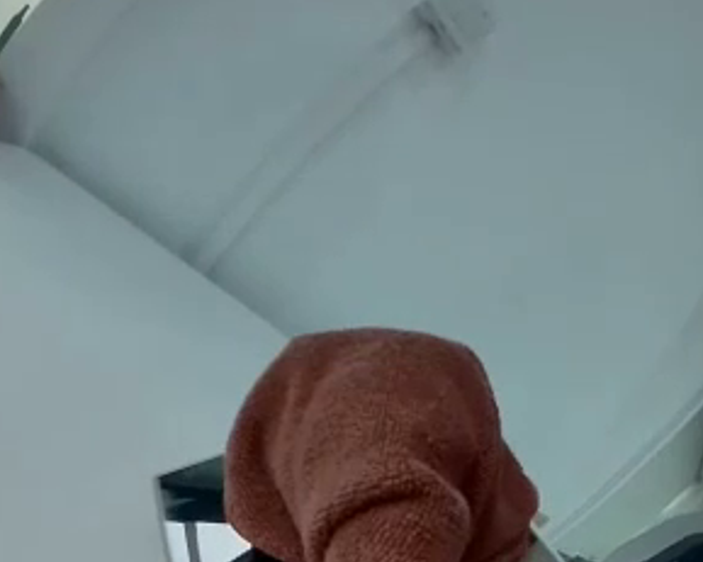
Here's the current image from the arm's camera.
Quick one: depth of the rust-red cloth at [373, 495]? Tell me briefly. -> Around 8cm.
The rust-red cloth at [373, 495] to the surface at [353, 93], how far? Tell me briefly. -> Looks like 52cm.
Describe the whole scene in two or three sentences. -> The view looks upward in a room, with plain pale grey-blue surfaces filling most of the frame. A bunched rust-red cloth with a textured surface rises from the bottom centre. Part of a dark-edged opening with a bright area shows to its lower left.
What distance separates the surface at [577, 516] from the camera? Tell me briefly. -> I'd say 138cm.
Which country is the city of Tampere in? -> Tampere is in Finland.
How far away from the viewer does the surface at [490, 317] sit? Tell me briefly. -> I'd say 70cm.
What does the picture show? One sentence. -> A rust-red, towel-like cloth is bunched up at the bottom of the view, with a pale grey-blue ceiling and wall behind it.
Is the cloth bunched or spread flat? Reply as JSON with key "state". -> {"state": "bunched"}
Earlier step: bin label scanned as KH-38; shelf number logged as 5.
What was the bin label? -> KH-38
